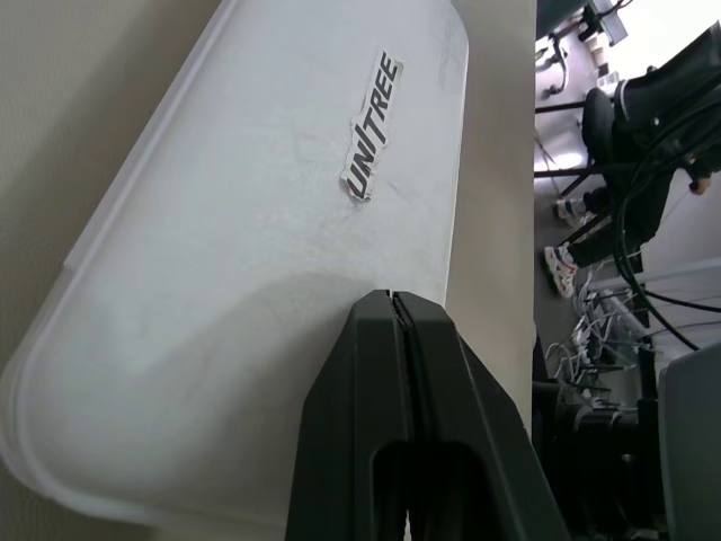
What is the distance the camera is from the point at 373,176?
11.7 cm

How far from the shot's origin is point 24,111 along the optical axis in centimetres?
9.6

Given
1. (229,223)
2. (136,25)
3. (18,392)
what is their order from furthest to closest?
(136,25) → (229,223) → (18,392)

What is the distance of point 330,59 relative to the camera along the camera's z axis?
0.382 feet

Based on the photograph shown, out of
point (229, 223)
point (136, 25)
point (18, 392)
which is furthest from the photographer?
point (136, 25)

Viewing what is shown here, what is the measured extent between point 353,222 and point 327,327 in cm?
2.8

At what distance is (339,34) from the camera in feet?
0.40

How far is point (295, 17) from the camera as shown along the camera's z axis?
0.376 feet

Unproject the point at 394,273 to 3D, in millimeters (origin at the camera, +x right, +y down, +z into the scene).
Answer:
(9, 0, 113)

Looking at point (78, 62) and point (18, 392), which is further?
point (78, 62)

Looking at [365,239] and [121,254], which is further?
[365,239]

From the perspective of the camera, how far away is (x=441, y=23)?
0.547ft

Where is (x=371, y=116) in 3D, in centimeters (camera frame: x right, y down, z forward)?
(0.3, -4.3, 12.1)

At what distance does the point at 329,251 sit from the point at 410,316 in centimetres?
3.0

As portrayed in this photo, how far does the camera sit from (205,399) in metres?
0.07

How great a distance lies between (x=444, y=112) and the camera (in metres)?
0.15

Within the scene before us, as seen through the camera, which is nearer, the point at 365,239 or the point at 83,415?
the point at 83,415

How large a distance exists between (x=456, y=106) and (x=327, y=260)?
0.09m

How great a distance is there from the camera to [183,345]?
0.242ft

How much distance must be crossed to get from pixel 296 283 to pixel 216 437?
0.03 metres

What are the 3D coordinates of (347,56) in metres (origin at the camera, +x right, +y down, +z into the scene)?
(-0.003, -0.059, 0.121)

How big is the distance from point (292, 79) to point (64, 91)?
5.3 centimetres

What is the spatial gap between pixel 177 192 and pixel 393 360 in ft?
0.16
